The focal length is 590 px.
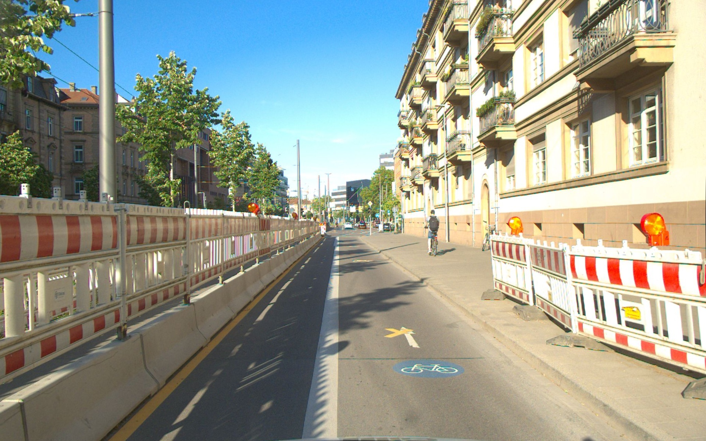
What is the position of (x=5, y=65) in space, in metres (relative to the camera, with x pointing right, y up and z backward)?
(-4.37, 1.79, -7.33)

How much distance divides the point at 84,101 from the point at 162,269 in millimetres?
77727

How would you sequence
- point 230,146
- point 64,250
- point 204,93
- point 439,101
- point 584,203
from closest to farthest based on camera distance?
point 64,250, point 584,203, point 204,93, point 230,146, point 439,101

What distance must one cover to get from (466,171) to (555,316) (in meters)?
24.9

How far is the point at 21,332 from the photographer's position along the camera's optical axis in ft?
11.0

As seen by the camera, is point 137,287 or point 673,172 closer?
point 137,287

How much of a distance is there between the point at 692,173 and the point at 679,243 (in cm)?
138

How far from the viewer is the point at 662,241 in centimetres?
1235

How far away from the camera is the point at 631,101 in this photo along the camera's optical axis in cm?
1401

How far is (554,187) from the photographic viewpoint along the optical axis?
1879cm

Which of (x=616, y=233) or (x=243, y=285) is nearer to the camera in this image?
(x=243, y=285)

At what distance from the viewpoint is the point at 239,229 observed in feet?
35.8

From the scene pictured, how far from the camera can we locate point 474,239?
30.0 meters

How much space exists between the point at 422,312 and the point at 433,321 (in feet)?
3.09

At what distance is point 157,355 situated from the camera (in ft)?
18.1

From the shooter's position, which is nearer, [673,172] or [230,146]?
[673,172]

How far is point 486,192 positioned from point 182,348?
77.8 feet

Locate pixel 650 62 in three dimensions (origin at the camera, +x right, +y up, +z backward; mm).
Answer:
(5851, 2947, -11906)

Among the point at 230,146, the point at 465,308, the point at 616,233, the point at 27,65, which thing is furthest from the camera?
the point at 230,146

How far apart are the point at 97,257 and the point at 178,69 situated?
13.8m

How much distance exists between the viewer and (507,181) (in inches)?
975

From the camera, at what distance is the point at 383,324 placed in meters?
8.55

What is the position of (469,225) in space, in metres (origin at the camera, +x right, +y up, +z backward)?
(6.00, -0.46, -32.07)
